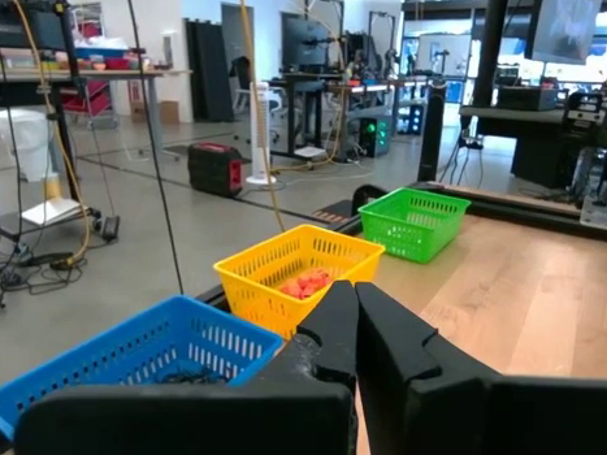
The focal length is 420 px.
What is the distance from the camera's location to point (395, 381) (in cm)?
6.6

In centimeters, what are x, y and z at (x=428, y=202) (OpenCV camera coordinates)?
(19.0, -3.8, 63.8)

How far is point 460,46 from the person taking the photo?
13.123ft

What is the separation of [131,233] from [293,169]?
70.92 inches

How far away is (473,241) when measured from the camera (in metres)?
0.62

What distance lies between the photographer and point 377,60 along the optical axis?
165.47 inches

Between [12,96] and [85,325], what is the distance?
1414 mm

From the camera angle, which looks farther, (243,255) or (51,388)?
(243,255)

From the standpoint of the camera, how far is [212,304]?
16.44 inches

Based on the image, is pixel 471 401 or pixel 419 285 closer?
pixel 471 401

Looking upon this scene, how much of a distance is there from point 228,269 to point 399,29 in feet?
14.34

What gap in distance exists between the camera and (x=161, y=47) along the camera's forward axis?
510.4 centimetres

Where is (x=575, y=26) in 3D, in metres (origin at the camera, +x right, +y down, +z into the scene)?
(0.644, -0.476, 0.988)

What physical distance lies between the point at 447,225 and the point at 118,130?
5441 millimetres

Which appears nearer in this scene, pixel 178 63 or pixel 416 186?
pixel 416 186

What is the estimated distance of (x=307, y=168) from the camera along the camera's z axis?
4.16m

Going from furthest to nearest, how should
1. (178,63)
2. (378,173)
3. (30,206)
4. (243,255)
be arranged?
(178,63) > (378,173) > (30,206) > (243,255)

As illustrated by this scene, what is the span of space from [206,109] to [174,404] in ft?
18.91

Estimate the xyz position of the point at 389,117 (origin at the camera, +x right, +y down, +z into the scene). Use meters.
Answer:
(0.911, -1.164, 4.479)

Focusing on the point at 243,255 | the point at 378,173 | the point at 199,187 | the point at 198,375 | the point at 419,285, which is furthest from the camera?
the point at 378,173

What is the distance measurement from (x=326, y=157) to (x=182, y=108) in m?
2.26

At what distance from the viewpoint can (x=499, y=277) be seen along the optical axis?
51.3 centimetres

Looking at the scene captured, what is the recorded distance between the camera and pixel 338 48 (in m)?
4.10
